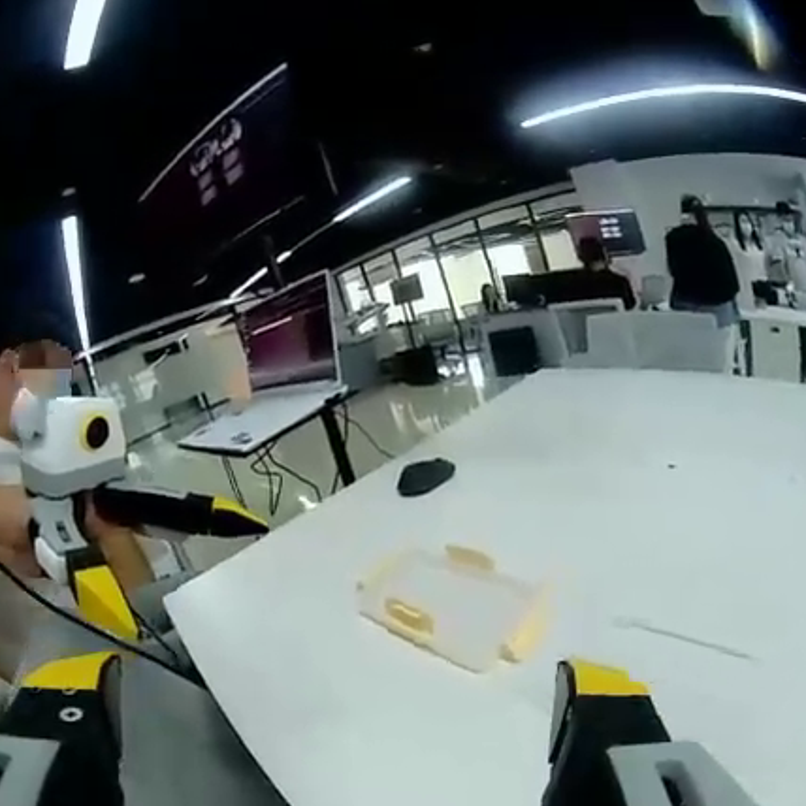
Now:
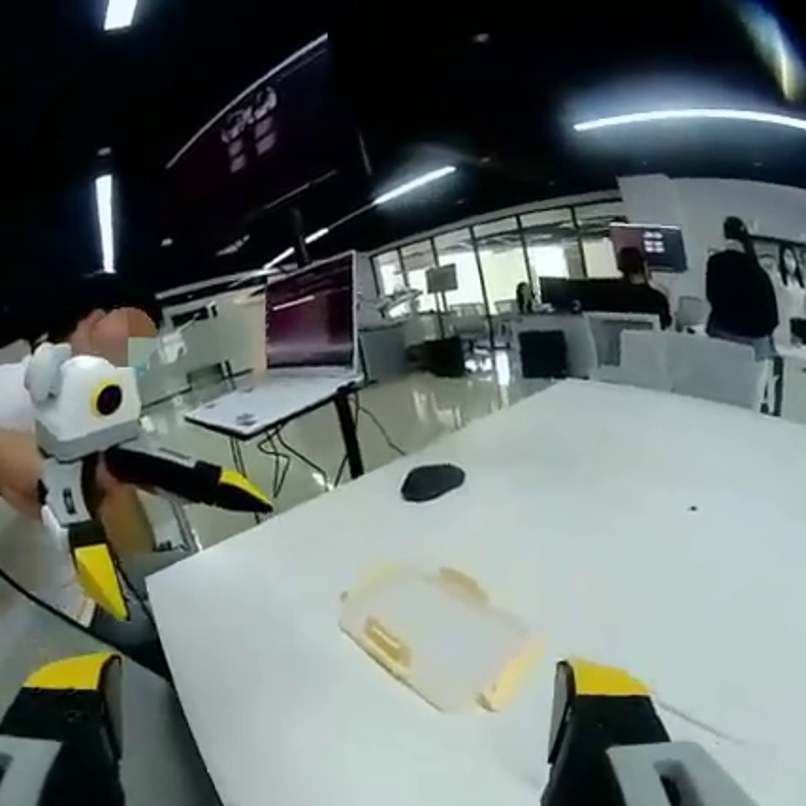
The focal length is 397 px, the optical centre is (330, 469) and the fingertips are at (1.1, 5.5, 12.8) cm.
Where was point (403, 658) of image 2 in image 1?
[425, 626]
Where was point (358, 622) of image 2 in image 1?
[378, 604]
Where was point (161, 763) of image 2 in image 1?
[208, 773]
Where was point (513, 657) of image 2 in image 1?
[527, 612]
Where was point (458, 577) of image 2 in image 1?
[464, 552]
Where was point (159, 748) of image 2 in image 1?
[205, 758]
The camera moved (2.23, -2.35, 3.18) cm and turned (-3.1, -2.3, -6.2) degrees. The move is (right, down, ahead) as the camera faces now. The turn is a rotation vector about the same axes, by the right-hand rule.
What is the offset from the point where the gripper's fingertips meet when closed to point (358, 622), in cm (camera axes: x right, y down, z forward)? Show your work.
In image 1: (378, 604)
Lens distortion: small
With the camera's turn undone = (378, 604) rotated by (3.1, 2.3, 6.2) degrees = (380, 586)
Parallax in y = 586 - 622 = -36 px
Pixels from centre = 586 - 469 = 117 px
Depth = (focal length * move down - pixels from centre * move ahead) / parallax = (397 * (-2.35) - 117 * 3.18) / (-36) = (-932.95 - 372.06) / (-36) = -1305.01 / (-36) = 36.3 cm
Right of the camera: about 2.7 cm
Down from the camera: about 14.8 cm
Offset = (right, down, depth) - fingertips = (2.7, 14.8, 36.3) - (1.1, 5.5, 12.8) = (1.6, 9.3, 23.5) cm
Between the fingers? no
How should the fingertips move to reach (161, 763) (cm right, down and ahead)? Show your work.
In image 1: (208, 773)
Lens distortion: too large to triangulate
Estimated depth: about 22.5 cm
Right of the camera: about -13.2 cm
Down from the camera: about 22.9 cm
Offset = (right, down, depth) - fingertips = (-13.2, 22.9, 22.5) - (1.1, 5.5, 12.8) = (-14.3, 17.4, 9.7) cm
Between the fingers? no
